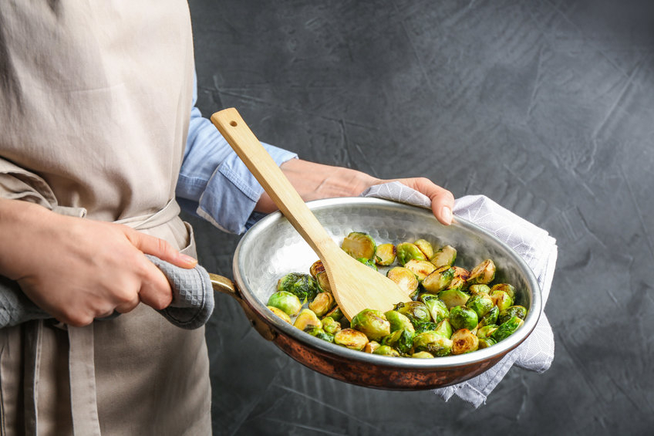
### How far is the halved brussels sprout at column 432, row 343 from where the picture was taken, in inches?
Approximately 32.5 in.

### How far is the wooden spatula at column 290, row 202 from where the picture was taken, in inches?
Approximately 35.7 in.

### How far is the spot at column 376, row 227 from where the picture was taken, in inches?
Approximately 38.3 in.

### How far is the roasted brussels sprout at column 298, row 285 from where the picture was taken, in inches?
Approximately 35.4 in.

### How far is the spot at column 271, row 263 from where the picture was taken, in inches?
Approximately 36.5 in.

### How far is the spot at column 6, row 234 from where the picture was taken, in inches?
Approximately 28.8 in.

